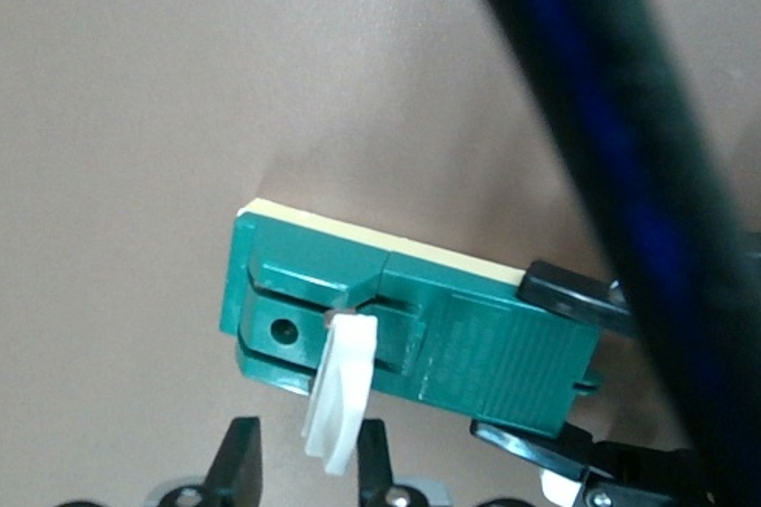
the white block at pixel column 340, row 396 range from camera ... 14.2 centimeters
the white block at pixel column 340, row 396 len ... 3.9 centimeters
